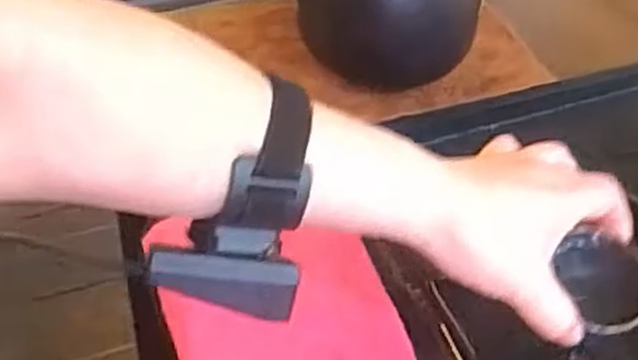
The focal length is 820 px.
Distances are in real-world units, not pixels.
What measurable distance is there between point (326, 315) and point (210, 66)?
0.717 feet

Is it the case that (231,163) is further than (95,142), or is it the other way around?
(231,163)

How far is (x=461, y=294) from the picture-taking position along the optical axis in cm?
54.9

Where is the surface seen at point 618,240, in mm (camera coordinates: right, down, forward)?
(171, 34, 459)

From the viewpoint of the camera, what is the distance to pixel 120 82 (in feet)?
1.025

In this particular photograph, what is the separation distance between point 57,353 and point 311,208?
32.11 inches

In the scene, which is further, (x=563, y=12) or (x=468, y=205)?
(x=563, y=12)

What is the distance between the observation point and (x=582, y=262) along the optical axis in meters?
0.466

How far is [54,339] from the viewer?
3.600ft

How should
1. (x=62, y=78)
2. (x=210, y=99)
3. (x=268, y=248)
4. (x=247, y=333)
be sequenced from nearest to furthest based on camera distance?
(x=62, y=78)
(x=210, y=99)
(x=268, y=248)
(x=247, y=333)

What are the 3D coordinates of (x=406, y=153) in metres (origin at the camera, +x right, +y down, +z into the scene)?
(0.042, -0.013, 0.389)

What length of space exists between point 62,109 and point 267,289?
0.132 meters

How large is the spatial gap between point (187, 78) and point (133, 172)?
4.3 centimetres

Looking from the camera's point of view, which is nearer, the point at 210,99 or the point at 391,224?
the point at 210,99

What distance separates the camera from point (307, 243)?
53.3cm

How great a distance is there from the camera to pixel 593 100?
69.2 centimetres

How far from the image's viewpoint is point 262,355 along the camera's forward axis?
49.3cm

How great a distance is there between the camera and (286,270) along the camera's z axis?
384 millimetres

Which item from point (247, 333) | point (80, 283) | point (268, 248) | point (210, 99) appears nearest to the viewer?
point (210, 99)

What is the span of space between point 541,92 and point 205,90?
42.8cm

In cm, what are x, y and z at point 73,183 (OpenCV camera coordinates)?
(-9.4, 0.1, 32.2)

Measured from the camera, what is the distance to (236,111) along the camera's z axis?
343 millimetres

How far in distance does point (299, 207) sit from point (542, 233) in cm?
13.3
